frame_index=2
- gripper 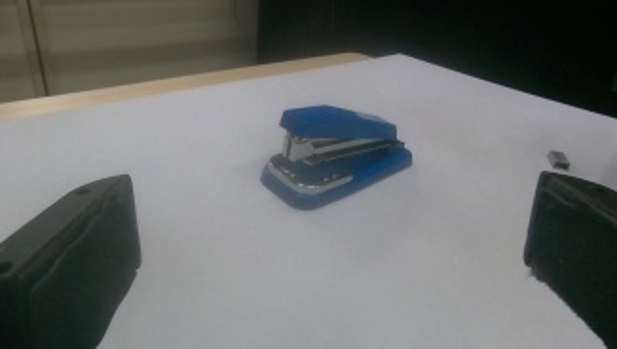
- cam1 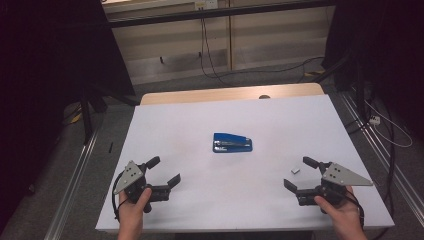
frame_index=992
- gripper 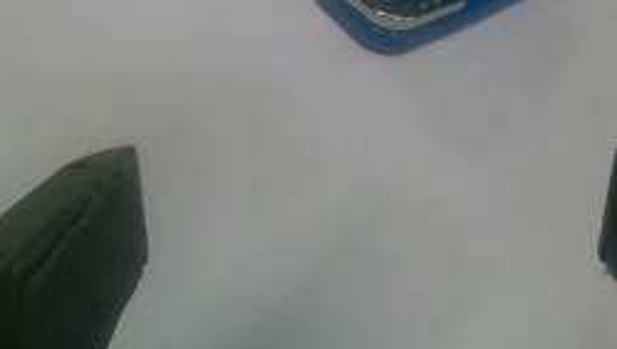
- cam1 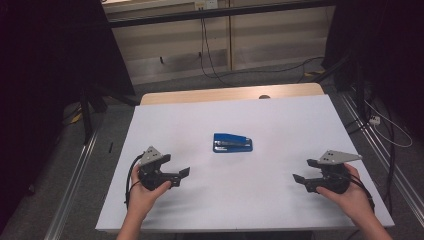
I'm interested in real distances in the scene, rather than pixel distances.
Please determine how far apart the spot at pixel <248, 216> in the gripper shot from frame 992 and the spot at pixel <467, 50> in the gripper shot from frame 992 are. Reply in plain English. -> Straight line: 13.1 cm.
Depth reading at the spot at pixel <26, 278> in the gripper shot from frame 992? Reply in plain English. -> The depth is 6.3 cm.
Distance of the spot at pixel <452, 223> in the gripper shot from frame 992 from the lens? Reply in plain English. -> 18.3 cm, roughly.
